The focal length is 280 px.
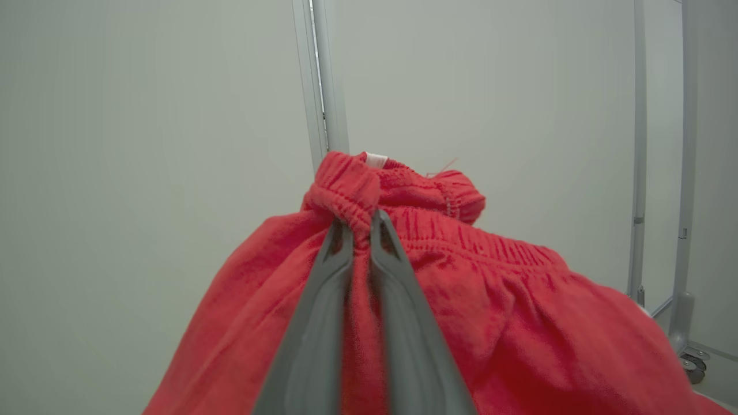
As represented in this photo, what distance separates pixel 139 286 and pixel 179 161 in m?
0.19

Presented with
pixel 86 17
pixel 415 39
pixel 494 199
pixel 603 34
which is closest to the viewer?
pixel 86 17

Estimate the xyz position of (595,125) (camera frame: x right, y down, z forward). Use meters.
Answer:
(0.657, -0.218, 0.795)

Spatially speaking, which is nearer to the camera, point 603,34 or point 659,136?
point 603,34

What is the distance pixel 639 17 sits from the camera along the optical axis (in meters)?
0.85

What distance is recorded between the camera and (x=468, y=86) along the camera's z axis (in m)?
0.61

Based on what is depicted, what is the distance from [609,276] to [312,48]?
1.09 metres

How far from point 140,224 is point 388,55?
49.9 cm

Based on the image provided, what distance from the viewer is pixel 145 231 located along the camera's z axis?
40.3 cm

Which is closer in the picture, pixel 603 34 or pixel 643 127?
pixel 603 34

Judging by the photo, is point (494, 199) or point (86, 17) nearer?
point (86, 17)

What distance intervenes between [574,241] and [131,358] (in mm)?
1030

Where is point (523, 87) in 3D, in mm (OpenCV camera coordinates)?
(374, -272, 670)

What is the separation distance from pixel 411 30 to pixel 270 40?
272 mm

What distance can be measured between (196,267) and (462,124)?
56.8cm

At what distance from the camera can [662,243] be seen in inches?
40.67

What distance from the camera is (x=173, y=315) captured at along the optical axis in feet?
1.40

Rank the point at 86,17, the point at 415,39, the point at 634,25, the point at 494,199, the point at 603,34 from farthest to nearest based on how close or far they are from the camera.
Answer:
the point at 634,25 > the point at 603,34 > the point at 494,199 > the point at 415,39 > the point at 86,17

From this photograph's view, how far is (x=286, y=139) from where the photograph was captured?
0.47 meters

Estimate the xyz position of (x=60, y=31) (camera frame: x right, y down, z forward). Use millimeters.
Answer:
(-405, -225, 346)

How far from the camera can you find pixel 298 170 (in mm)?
486

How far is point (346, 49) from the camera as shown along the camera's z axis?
50.3cm

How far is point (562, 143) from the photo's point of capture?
741mm
